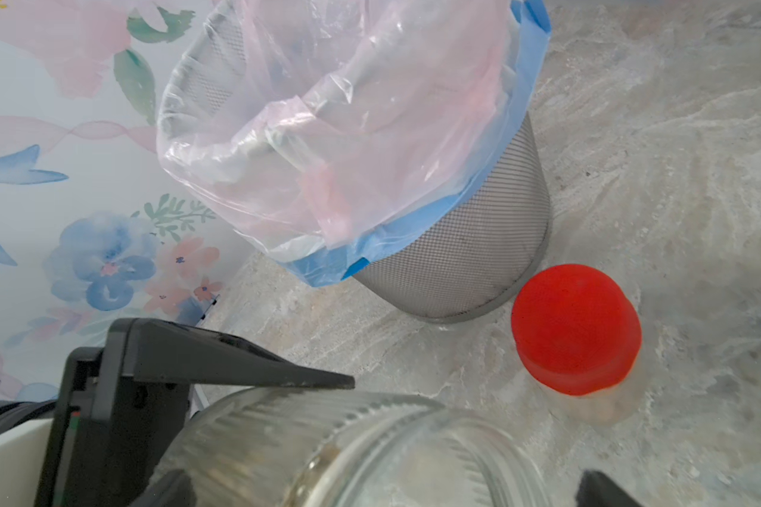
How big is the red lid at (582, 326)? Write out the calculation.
True size ≈ 6.9 cm
Opposite edges: (517, 347), (634, 310)
Size in the image = √((634 − 517)² + (347 − 310)²) = 123 px
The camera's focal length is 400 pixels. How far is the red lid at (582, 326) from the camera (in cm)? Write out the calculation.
Distance = focal length × true size / size in the image = 400 × 6.9 / 123 = 22.4 cm
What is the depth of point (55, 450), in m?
0.134
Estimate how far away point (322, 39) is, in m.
0.384
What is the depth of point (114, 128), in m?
0.542
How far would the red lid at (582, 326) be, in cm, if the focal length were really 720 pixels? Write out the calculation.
Distance = focal length × true size / size in the image = 720 × 6.9 / 123 = 40.4 cm
